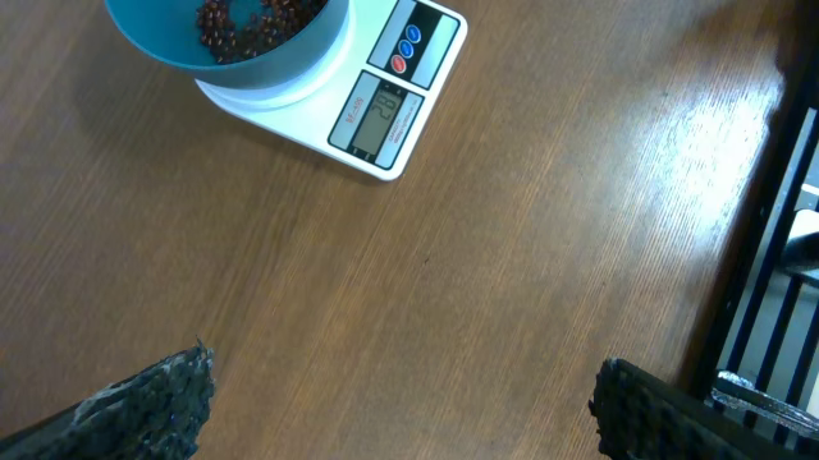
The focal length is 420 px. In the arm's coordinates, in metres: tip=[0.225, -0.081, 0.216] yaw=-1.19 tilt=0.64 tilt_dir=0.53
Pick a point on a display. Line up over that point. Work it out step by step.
Display: pixel (376, 123)
Where the gripper would land: (440, 325)
Gap right in the picture ≈ -0.049 m
Gap up in the picture ≈ 0.157 m
Picture right, in the arm's axes = (cos(yaw), sin(yaw)) = (cos(-1.19), sin(-1.19)) = (0.372, -0.928)
Picture up, in the arm's axes = (-sin(yaw), cos(yaw)) = (0.928, 0.372)
Move = gap right * picture right + gap up * picture up = -0.049 * (0.372, -0.928) + 0.157 * (0.928, 0.372) = (0.127, 0.104) m
Goal = tip + move = (0.225, -0.081) + (0.127, 0.104) = (0.352, 0.023) m
Length of the move = sqrt(0.127^2 + 0.104^2) = 0.164 m
Lined up already (within 0.02 m)? 0.164 >= 0.02, so no
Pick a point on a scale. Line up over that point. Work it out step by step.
Scale: pixel (351, 109)
Where the gripper would land: (440, 325)
Gap right in the picture ≈ -0.069 m
Gap up in the picture ≈ 0.169 m
Picture right, in the arm's axes = (cos(yaw), sin(yaw)) = (cos(-1.19), sin(-1.19)) = (0.372, -0.928)
Picture up, in the arm's axes = (-sin(yaw), cos(yaw)) = (0.928, 0.372)
Move = gap right * picture right + gap up * picture up = -0.069 * (0.372, -0.928) + 0.169 * (0.928, 0.372) = (0.131, 0.127) m
Goal = tip + move = (0.225, -0.081) + (0.131, 0.127) = (0.356, 0.046) m
Length of the move = sqrt(0.131^2 + 0.127^2) = 0.182 m
Lined up already (within 0.02 m)? 0.182 >= 0.02, so no
